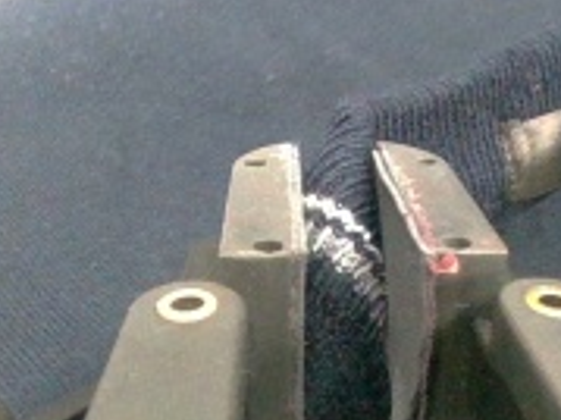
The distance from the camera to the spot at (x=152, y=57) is 22 centimeters.
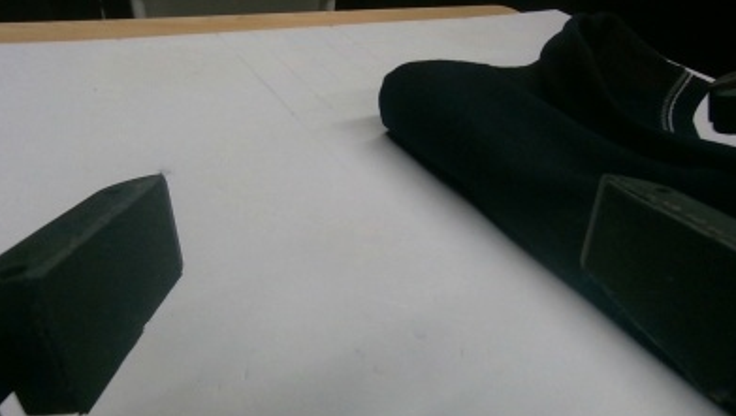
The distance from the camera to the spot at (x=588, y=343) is 18 centimeters.
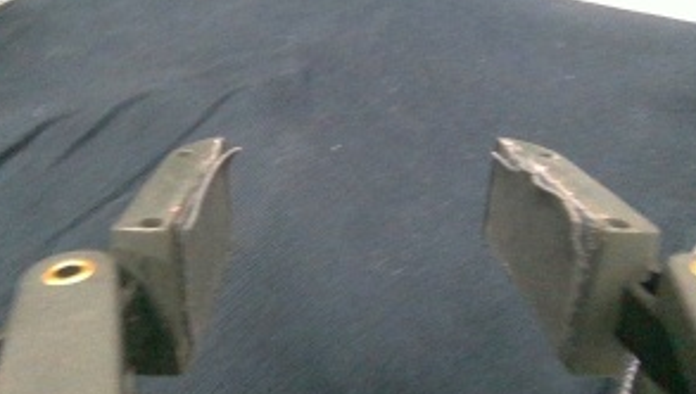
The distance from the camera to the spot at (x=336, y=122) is 22 centimeters.
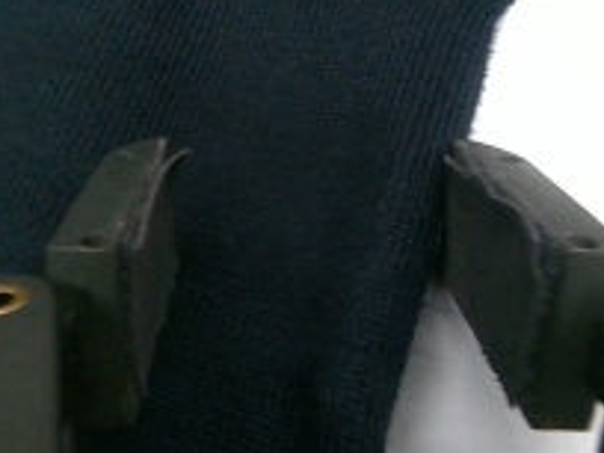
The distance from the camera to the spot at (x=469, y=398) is 11 centimeters.
